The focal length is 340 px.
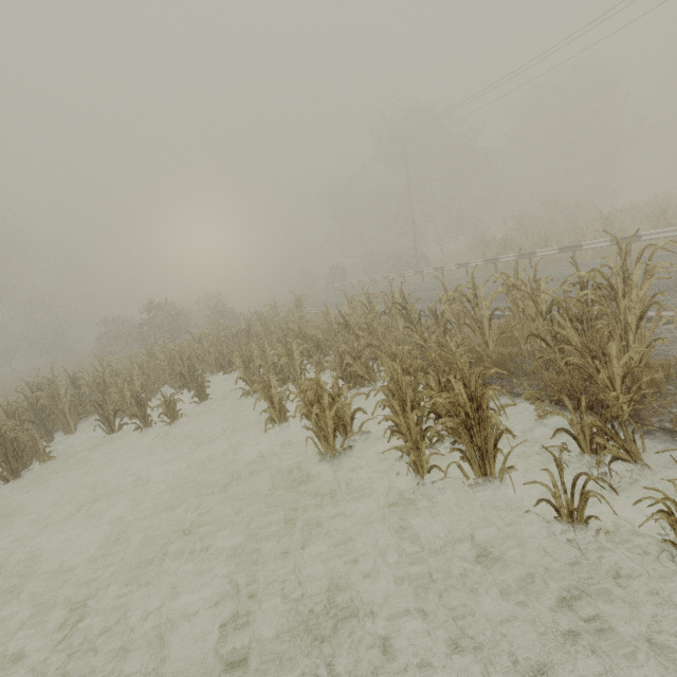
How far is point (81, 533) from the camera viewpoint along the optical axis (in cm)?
616

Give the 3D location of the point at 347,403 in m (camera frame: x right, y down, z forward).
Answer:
(0.14, 1.04, 5.40)

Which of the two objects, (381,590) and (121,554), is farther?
(121,554)

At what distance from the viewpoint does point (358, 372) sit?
311 inches

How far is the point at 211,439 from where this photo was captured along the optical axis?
28.9 ft

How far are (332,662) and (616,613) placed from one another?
8.30 ft

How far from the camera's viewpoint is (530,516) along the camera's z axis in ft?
13.4

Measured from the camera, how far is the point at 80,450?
9.65 metres

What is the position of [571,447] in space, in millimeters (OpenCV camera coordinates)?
(3260, 1530, 4730)

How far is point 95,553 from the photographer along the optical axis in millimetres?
5516

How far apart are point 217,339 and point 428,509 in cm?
1207

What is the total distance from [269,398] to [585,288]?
19.2ft

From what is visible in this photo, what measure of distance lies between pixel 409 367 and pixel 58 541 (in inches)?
277

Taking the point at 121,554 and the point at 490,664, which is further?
the point at 121,554

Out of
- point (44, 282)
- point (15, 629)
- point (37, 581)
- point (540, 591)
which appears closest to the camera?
point (540, 591)

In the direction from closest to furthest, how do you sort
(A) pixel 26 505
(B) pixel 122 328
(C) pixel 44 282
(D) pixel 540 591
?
(D) pixel 540 591
(A) pixel 26 505
(B) pixel 122 328
(C) pixel 44 282

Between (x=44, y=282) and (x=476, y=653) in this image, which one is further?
(x=44, y=282)

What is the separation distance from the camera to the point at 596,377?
4254mm

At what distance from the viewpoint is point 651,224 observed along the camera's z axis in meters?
13.4

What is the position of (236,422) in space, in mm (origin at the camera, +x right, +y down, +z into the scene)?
(-2860, 2356, 9484)

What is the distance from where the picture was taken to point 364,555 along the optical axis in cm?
414
